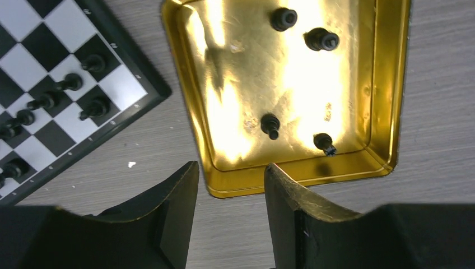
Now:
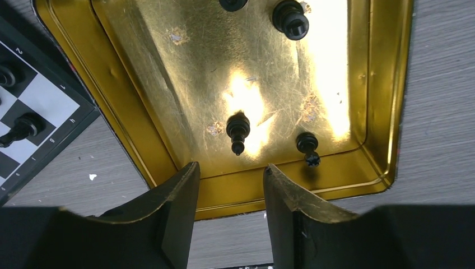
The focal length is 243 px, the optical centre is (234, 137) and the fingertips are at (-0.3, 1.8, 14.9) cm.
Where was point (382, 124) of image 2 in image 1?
[384, 123]
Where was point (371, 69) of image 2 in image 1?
[374, 84]
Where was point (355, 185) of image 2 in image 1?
[363, 173]
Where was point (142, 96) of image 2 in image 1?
[197, 90]
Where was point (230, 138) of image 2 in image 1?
[263, 132]
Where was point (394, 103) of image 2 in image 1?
[393, 111]
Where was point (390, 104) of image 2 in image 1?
[390, 112]
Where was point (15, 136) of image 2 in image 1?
[90, 114]
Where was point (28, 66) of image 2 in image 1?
[115, 58]
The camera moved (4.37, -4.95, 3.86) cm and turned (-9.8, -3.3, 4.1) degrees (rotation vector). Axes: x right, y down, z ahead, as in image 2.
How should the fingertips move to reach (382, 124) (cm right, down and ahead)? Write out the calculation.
In image 1: (384, 123)
Lens distortion: small
Without the rotation = (384, 123) rotated by (9.8, 3.3, -4.1) degrees = (406, 67)
Disparity in y = 67 - 124 = -57 px
Pixels from centre = 67 - 137 = -70 px
Depth = (focal length * move down - pixels from centre * move ahead) / disparity = (243 * (-4.95) - (-70) * 3.86) / (-57) = (-1202.85 - (-270.2)) / (-57) = -932.65 / (-57) = 16.4 cm
Right of the camera ~ 10.2 cm
Down from the camera ~ -0.9 cm
Offset = (right, down, depth) - fingertips = (10.2, -0.9, 16.4) - (-0.3, 1.8, 14.9) = (10.5, -2.7, 1.5) cm
If I closed now, would that point be between the fingertips? no
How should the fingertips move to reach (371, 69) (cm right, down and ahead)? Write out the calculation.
In image 1: (374, 84)
Lens distortion: small
Without the rotation = (374, 84) rotated by (9.8, 3.3, -4.1) degrees = (396, 24)
Disparity in y = 24 - 69 = -45 px
Pixels from centre = 24 - 137 = -113 px
Depth = (focal length * move down - pixels from centre * move ahead) / disparity = (243 * (-4.95) - (-113) * 3.86) / (-45) = (-1202.85 - (-436.18)) / (-45) = -766.67 / (-45) = 17.0 cm
Right of the camera = (x - centre x) * depth / focal length = (371 - 234) * 17.0 / 243 = 9.6 cm
Down from the camera = (y - centre y) * depth / focal length = (69 - 137) * 17.0 / 243 = -4.8 cm
Offset = (right, down, depth) - fingertips = (9.6, -4.8, 17.0) - (-0.3, 1.8, 14.9) = (9.9, -6.6, 2.1) cm
If I closed now, would that point be between the fingertips? no
